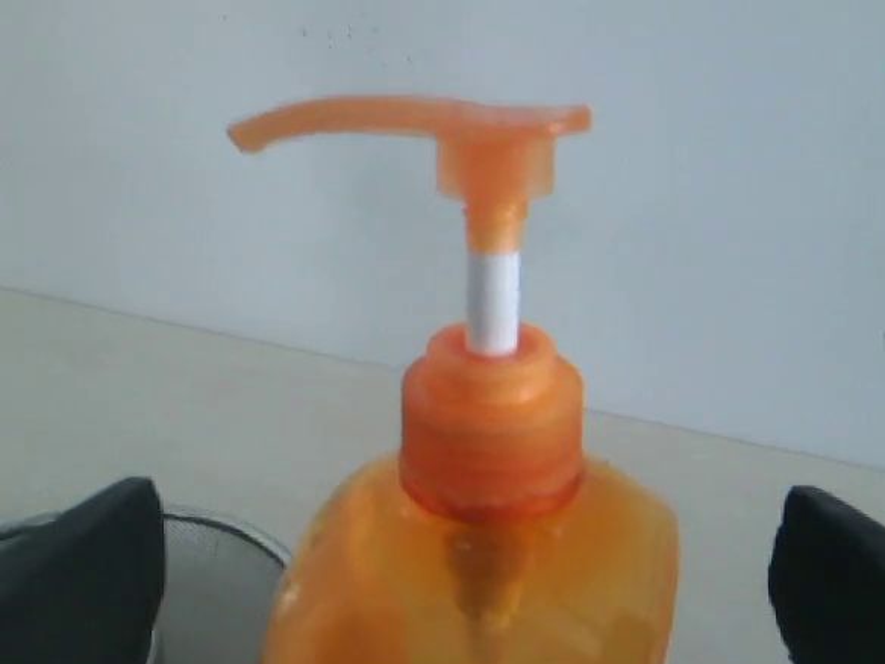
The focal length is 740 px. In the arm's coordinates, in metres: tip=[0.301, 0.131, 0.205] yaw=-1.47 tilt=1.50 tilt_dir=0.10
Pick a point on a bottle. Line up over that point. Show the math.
Bottle: pixel (493, 440)
Where the gripper would land: (483, 657)
Gap right in the picture ≈ 0.003 m
Gap up in the picture ≈ 0.015 m
Picture right, in the arm's axes = (cos(yaw), sin(yaw)) = (cos(-1.47), sin(-1.47)) = (0.101, -0.995)
Picture up, in the arm's axes = (-sin(yaw), cos(yaw)) = (0.995, 0.101)
Move = gap right × picture right + gap up × picture up = 0.003 × (0.101, -0.995) + 0.015 × (0.995, 0.101) = (0.015, -0.001) m
Goal = tip + move = (0.301, 0.131) + (0.015, -0.001) = (0.316, 0.130) m
Distance to move = √(0.015² + (-0.001)²) = 0.015 m
Lined up before the move (within 0.02 m)? 0.015 < 0.02, so yes
